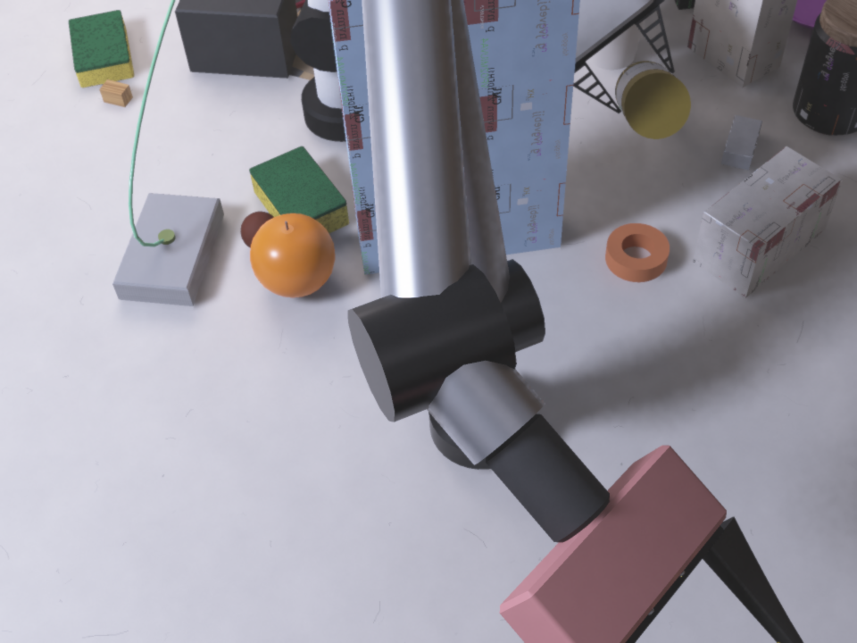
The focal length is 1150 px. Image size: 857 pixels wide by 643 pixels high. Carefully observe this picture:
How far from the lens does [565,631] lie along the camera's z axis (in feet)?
1.97

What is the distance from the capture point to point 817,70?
3.873 feet

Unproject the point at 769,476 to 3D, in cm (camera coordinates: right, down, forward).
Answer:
(29.1, 13.2, 98.3)

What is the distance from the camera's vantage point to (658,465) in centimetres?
67.7

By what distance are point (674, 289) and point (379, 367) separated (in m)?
0.55

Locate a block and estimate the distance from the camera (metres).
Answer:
[116, 93], 1.290 metres

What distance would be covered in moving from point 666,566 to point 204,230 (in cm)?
65.2

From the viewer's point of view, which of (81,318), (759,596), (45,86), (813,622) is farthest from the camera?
(45,86)

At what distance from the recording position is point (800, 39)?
1.33m

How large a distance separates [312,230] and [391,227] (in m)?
0.43

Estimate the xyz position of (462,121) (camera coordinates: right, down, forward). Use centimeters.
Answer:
(2.3, -13.6, 78.5)

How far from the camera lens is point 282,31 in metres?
1.28

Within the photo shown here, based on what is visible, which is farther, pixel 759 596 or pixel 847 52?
pixel 847 52

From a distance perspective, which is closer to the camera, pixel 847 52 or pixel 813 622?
pixel 813 622

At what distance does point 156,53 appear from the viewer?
1.10 meters

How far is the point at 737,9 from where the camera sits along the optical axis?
4.028 feet

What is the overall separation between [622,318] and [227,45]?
550 mm

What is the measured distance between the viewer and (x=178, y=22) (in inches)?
50.29
